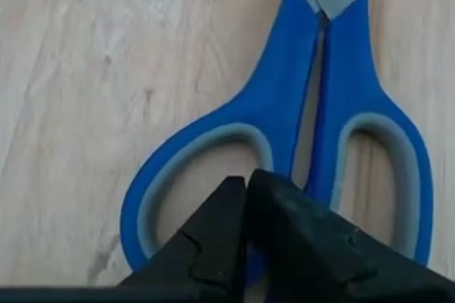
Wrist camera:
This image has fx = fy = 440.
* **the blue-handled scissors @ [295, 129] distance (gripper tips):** 22 mm
